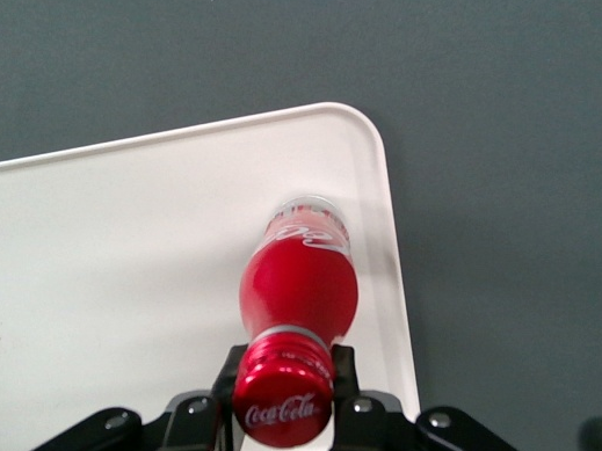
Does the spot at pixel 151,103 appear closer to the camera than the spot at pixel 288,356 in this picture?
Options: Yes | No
No
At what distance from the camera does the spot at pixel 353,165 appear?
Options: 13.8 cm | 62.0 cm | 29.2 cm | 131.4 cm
29.2 cm
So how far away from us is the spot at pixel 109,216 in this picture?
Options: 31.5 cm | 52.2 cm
31.5 cm
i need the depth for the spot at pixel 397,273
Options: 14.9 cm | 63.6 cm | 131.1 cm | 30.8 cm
30.8 cm
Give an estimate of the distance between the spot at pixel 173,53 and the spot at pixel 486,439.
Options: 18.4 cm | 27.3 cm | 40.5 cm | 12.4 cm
27.3 cm
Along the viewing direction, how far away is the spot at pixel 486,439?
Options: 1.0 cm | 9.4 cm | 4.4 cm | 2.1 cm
9.4 cm
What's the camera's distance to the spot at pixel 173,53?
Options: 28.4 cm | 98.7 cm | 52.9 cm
28.4 cm
